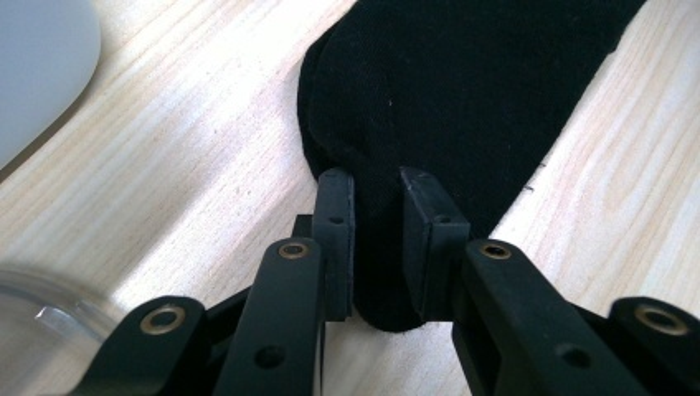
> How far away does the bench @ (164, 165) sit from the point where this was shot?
4.3 inches
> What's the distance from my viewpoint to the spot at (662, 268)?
5.0 inches
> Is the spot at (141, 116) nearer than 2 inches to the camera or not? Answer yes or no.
No
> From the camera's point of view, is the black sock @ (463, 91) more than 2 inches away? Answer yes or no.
Yes
